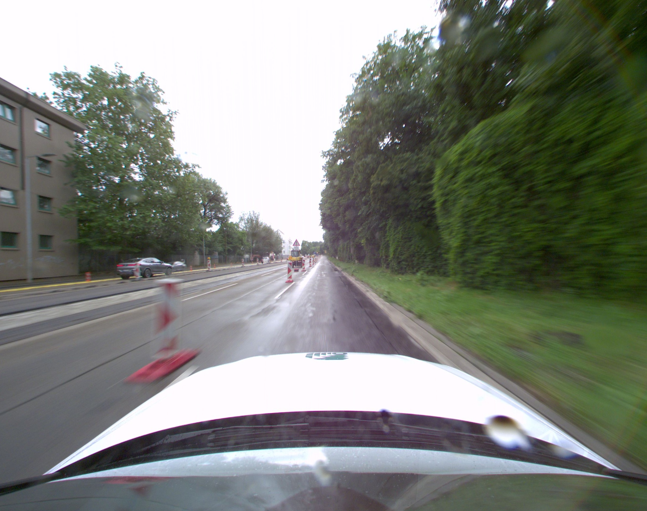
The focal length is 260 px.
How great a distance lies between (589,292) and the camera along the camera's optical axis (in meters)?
6.07

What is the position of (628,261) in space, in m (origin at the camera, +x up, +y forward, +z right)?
(-0.11, 5.02, 5.96)

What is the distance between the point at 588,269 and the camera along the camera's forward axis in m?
6.06

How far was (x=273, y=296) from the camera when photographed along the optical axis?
10.1 meters

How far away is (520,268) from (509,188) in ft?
7.45

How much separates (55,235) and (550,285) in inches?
1491

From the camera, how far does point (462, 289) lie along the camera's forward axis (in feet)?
26.4

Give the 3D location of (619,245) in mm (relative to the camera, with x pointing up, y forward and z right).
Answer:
(199, 5348, 6170)

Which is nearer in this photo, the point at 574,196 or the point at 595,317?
the point at 595,317

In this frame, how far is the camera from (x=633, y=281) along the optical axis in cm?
496

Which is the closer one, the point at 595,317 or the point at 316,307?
the point at 595,317

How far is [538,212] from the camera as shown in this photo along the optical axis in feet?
22.2

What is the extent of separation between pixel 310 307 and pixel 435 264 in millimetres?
8263

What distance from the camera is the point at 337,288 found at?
40.3ft

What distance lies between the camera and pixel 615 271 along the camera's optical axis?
544 centimetres

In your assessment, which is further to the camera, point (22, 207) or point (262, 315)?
point (22, 207)

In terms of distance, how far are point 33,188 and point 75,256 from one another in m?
7.25

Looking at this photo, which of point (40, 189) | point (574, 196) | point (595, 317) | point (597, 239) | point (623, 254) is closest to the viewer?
point (595, 317)

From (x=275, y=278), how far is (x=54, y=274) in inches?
952

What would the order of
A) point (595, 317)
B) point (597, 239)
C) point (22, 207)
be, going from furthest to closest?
point (22, 207) → point (597, 239) → point (595, 317)

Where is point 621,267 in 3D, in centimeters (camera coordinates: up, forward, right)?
(-25, 526, 611)

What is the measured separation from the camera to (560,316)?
16.5ft

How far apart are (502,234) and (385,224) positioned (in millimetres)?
12033
